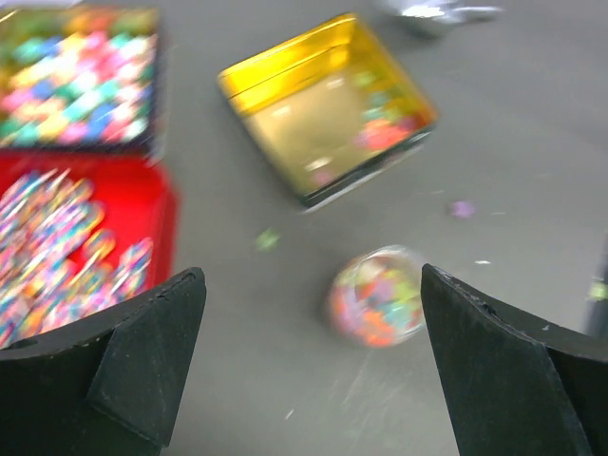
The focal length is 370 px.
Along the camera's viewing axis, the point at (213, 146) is 16.6 inches out.
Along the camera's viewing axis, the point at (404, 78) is 15.7 inches out.
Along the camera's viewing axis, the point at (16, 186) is 14.8 inches out.
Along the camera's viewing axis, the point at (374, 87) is 17.6 inches out.
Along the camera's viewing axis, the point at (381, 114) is 17.1 inches out.
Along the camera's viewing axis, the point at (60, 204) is 14.8 inches out.
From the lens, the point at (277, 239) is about 15.4 inches away.
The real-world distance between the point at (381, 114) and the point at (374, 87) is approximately 1.5 inches.
